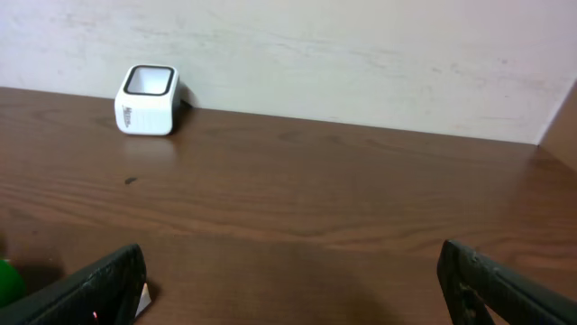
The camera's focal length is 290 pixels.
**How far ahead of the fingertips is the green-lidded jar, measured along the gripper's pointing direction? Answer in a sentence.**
The approach-axis offset between the TCP and the green-lidded jar is 8.1cm.

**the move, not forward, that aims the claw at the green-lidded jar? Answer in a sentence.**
Depth aside, aligning with the green-lidded jar needs a move of 19.8cm left and 10.1cm down.

